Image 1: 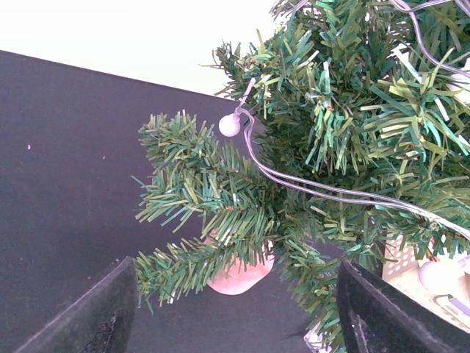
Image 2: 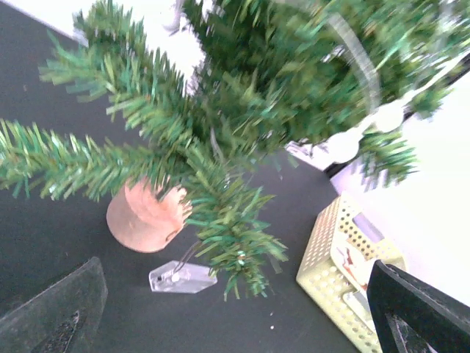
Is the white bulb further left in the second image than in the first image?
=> No.
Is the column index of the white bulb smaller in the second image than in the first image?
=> No.
